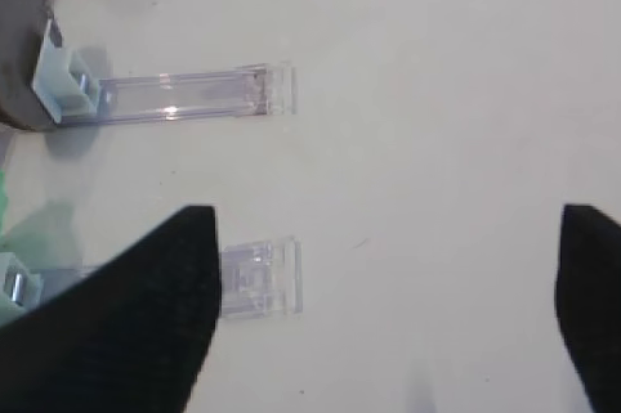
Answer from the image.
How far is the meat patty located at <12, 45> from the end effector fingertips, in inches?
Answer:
11.6 inches
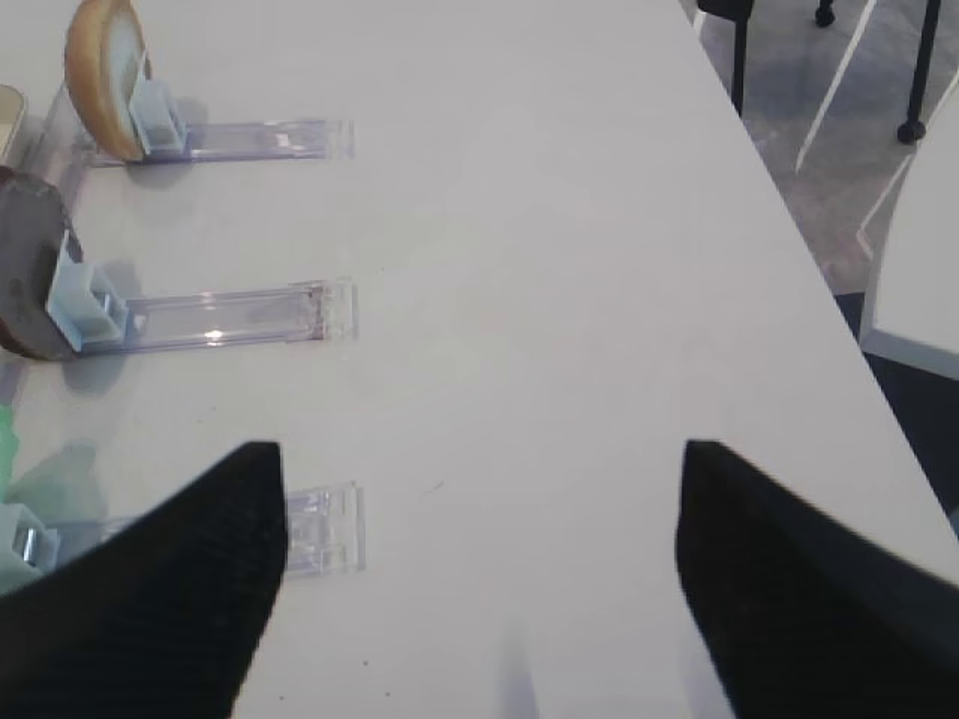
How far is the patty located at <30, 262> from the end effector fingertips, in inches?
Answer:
11.9 inches
